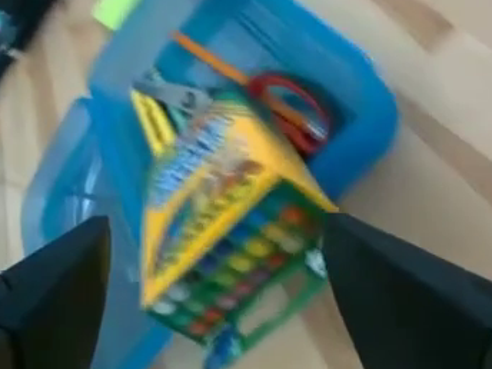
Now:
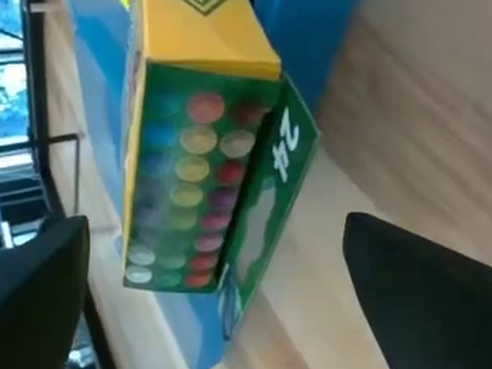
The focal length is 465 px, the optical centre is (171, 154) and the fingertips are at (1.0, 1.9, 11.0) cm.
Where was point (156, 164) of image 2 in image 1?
[238, 234]
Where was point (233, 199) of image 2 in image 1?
[264, 278]
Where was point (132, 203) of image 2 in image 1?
[201, 252]
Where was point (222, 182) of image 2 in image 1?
[268, 263]
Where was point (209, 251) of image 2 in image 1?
[223, 308]
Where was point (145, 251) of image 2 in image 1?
[183, 288]
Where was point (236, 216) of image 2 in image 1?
[258, 290]
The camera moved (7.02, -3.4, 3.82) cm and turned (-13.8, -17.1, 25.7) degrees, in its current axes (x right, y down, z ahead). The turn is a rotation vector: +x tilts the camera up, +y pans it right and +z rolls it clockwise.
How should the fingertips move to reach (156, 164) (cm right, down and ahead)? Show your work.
In image 1: (238, 234)
Lens distortion: small
With the camera's turn undone = (238, 234) rotated by (13.8, 17.1, -25.7) degrees = (392, 53)
Parallax in x = 392 − 156 = 236 px
Pixels from centre = 392 − 171 = 221 px
Depth = (focal length × move right − pixels from centre × move ahead) ÷ parallax = (465 × 7.02 − 221 × 3.82) ÷ 236 = (3264.3 − 844.22) ÷ 236 = 2420.08 ÷ 236 = 10.3 cm
Right of the camera = (x − centre x) × depth ÷ focal length = (156 − 171) × 10.3 ÷ 465 = -0.3 cm
Down from the camera = (y − centre y) × depth ÷ focal length = (164 − 154) × 10.3 ÷ 465 = 0.2 cm
From the fingertips = (right, down, depth) − fingertips = (-0.3, 0.2, 10.3) − (1.0, 1.9, 11.0) = (-1.3, -1.7, -0.7) cm
Would the fingertips close on that exact spot? no
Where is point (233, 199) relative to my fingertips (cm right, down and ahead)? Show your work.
In image 1: (264, 278)
Lens distortion: small
With the camera's turn undone = (264, 278) rotated by (13.8, 17.1, -25.7) degrees = (440, 84)
Parallax in x = 440 − 233 = 207 px
Pixels from centre = 440 − 171 = 269 px
Depth = (focal length × move right − pixels from centre × move ahead) ÷ parallax = (465 × 7.02 − 269 × 3.82) ÷ 207 = (3264.3 − 1027.58) ÷ 207 = 2236.72 ÷ 207 = 10.8 cm
Right of the camera = (x − centre x) × depth ÷ focal length = (233 − 171) × 10.8 ÷ 465 = 1.4 cm
Down from the camera = (y − centre y) × depth ÷ focal length = (199 − 154) × 10.8 ÷ 465 = 1.0 cm
From the fingertips = (right, down, depth) − fingertips = (1.4, 1.0, 10.8) − (1.0, 1.9, 11.0) = (0.4, -0.9, -0.2) cm
Would the fingertips close on that exact spot? yes
